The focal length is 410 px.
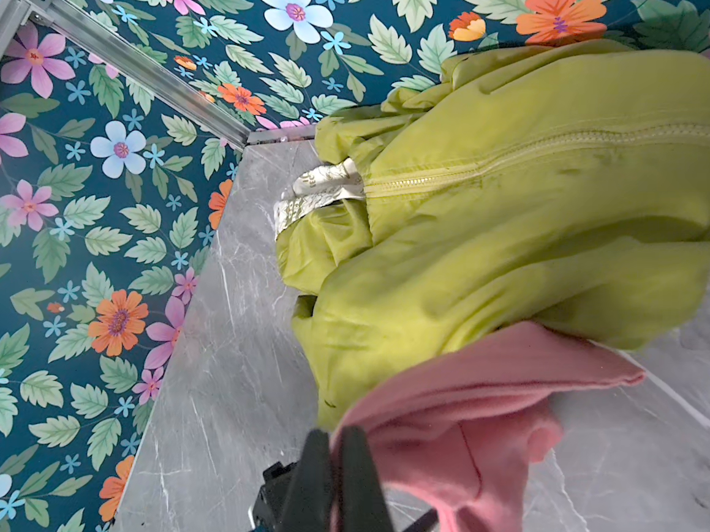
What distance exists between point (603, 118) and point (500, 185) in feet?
0.233

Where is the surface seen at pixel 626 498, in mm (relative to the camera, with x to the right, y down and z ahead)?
(186, 148, 317)

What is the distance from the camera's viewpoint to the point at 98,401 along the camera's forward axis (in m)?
0.699

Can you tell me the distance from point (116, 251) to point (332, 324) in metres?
0.535

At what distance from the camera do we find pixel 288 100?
24.38 inches

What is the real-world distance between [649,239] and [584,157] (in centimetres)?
5.7

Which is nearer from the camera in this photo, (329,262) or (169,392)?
(329,262)

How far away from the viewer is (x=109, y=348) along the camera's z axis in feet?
2.290

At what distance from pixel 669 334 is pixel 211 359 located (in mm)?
553

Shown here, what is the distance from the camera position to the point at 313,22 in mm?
443

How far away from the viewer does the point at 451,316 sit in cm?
24.4

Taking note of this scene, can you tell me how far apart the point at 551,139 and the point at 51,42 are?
2.242 ft

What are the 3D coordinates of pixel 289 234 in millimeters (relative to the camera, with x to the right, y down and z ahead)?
(-83, -40, 520)

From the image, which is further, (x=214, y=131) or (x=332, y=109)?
(x=214, y=131)

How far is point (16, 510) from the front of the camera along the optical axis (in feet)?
2.076

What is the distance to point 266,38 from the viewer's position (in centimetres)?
49.4

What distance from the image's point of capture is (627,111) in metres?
0.253

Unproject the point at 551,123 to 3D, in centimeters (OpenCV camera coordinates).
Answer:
(13.1, -9.1, 27.7)

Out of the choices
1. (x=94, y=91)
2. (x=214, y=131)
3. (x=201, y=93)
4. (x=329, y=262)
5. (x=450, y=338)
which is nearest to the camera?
(x=450, y=338)

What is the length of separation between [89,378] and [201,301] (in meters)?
0.217

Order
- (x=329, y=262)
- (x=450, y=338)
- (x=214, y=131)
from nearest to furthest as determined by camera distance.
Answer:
(x=450, y=338) → (x=329, y=262) → (x=214, y=131)

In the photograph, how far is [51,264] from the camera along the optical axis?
0.610 meters

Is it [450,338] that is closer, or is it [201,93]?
[450,338]
